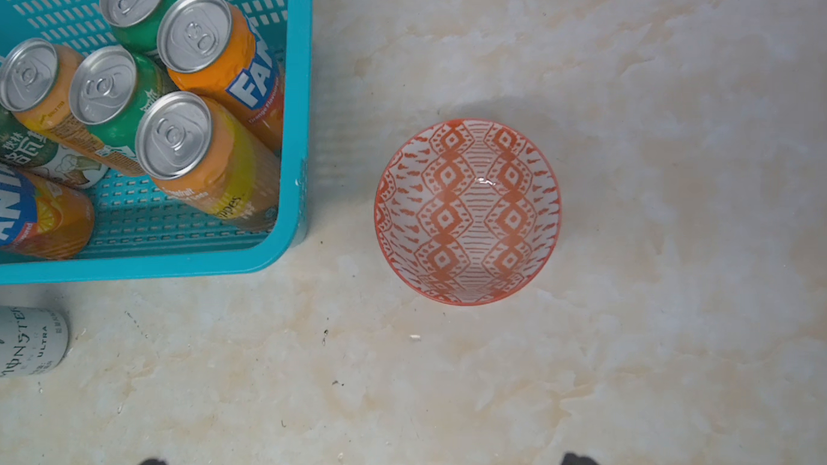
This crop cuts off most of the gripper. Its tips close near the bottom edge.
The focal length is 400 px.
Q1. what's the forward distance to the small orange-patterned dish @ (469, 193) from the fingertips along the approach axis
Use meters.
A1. Close to 0.216 meters.

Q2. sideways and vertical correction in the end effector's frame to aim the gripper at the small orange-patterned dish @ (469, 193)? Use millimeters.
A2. Go 72 millimeters right and 21 millimeters down.

